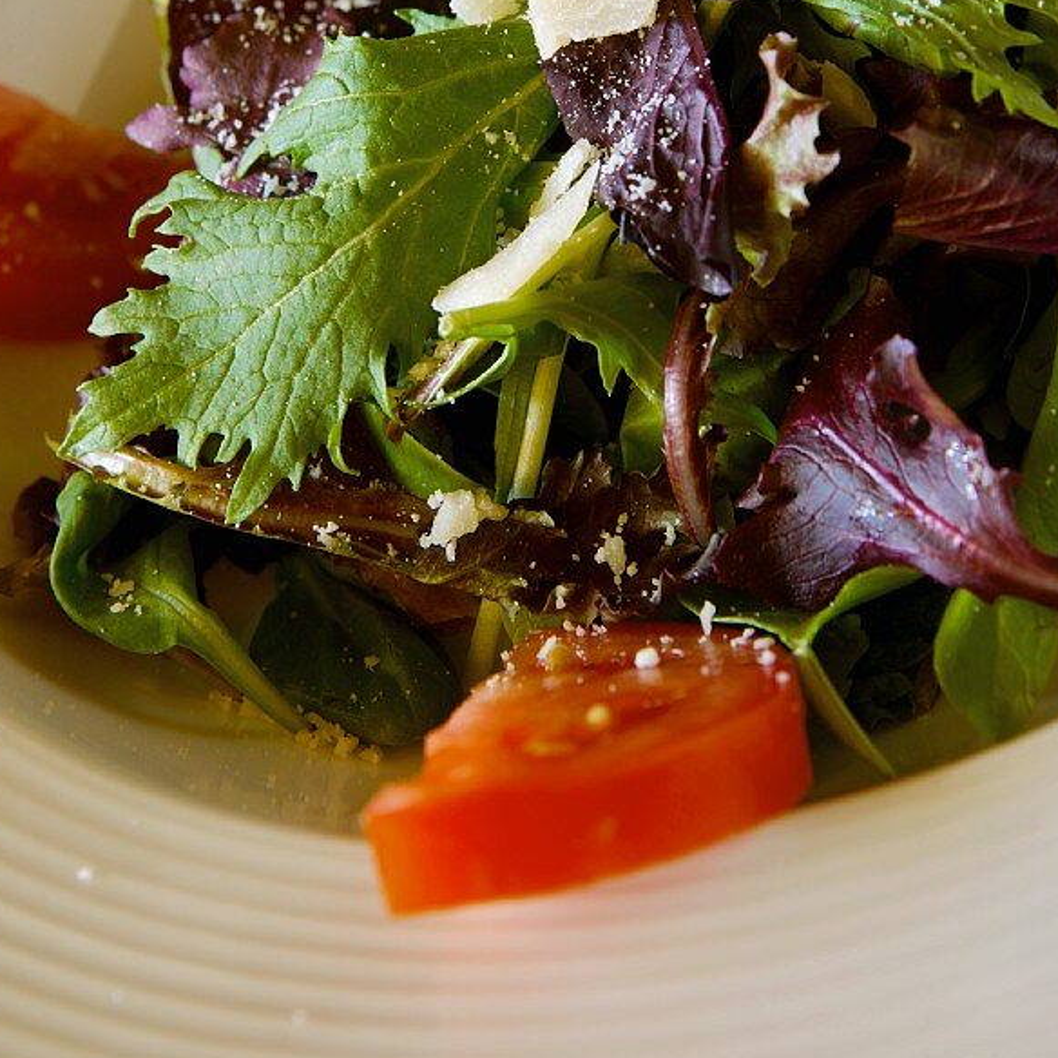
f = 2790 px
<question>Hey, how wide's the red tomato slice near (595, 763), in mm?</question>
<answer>26 mm.</answer>
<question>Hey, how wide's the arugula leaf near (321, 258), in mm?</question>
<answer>35 mm.</answer>
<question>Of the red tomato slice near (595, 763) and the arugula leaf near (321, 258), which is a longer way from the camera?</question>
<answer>The arugula leaf.</answer>
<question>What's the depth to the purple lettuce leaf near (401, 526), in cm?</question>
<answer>33.2 cm.</answer>
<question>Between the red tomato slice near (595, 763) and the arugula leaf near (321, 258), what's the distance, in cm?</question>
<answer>7.2 cm.</answer>
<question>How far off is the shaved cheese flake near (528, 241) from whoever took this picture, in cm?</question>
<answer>31.8 cm.</answer>
